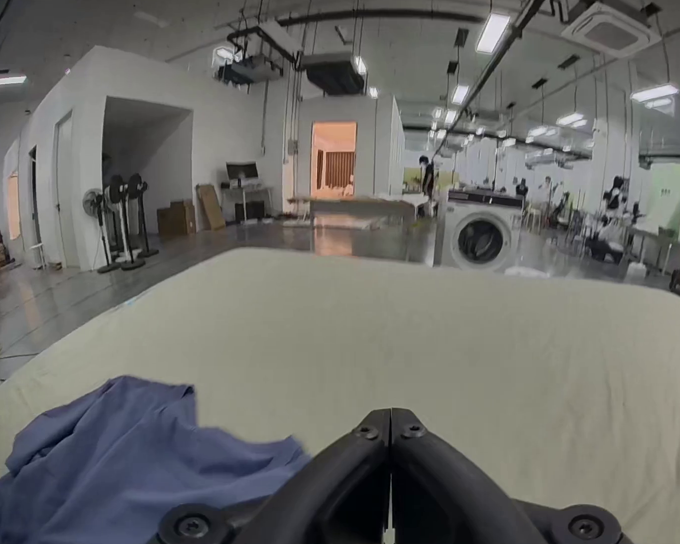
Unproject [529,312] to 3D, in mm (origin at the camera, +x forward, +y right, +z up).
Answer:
(559, 445, -94)

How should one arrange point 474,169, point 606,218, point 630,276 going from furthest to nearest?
1. point 474,169
2. point 606,218
3. point 630,276

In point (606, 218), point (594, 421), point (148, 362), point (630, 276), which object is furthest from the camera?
point (606, 218)

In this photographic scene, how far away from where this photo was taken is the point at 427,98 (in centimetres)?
730.3

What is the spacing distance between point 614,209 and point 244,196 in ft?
22.86

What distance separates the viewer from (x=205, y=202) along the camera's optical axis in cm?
501.7

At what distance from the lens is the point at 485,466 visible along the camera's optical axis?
22.4cm

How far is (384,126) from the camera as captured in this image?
6252 mm

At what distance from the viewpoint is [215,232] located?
5018 mm

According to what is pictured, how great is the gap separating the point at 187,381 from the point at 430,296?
0.55 metres

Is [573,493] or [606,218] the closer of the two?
[573,493]

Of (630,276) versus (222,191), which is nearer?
(630,276)

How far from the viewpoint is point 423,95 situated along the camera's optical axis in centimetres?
729.9

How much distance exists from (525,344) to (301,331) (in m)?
0.42

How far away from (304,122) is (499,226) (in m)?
6.20

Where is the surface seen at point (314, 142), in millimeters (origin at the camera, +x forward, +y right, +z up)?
(6713, -726, 3250)

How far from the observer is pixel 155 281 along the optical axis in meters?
2.53

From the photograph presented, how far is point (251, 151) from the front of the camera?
6.27 meters

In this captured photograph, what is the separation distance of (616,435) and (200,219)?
231.88 inches

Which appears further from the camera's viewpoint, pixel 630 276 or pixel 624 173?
pixel 624 173

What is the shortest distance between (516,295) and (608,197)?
16.362 ft

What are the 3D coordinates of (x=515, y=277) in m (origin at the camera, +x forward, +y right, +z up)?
(0.819, 0.583, -0.013)

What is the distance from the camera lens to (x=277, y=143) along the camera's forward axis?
6195mm
